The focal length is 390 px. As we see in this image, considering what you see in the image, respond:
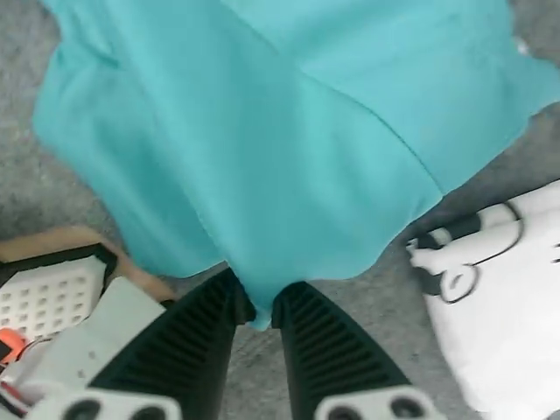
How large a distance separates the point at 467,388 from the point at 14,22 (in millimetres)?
326

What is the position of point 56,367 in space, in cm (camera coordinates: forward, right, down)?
(14.6, -8.6, 5.8)

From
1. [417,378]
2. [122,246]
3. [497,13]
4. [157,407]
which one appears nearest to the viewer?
[157,407]

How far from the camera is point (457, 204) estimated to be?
8.99 inches

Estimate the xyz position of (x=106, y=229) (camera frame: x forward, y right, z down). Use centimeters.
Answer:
(22.4, -10.3, 1.1)

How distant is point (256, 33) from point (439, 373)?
25.0 cm

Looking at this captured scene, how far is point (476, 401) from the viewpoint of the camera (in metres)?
0.258

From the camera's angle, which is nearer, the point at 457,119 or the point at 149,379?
the point at 149,379

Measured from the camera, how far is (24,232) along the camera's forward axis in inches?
8.77

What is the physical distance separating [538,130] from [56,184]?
0.858ft

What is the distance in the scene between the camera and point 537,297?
238mm

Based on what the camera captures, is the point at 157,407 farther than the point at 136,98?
No

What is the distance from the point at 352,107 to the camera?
182 millimetres

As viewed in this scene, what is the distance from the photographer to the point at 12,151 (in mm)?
205

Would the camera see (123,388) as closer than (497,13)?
Yes

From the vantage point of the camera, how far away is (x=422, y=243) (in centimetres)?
22.3

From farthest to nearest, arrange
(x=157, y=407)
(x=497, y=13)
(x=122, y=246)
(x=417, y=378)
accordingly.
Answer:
(x=417, y=378), (x=122, y=246), (x=497, y=13), (x=157, y=407)

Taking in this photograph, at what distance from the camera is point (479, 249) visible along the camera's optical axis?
0.221 m

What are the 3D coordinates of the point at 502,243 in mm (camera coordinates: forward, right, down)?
(221, 119, 18)

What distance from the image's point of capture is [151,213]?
0.198 meters

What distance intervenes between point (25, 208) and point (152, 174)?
8.2cm

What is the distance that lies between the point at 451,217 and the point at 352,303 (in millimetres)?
80

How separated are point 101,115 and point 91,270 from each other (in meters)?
0.088
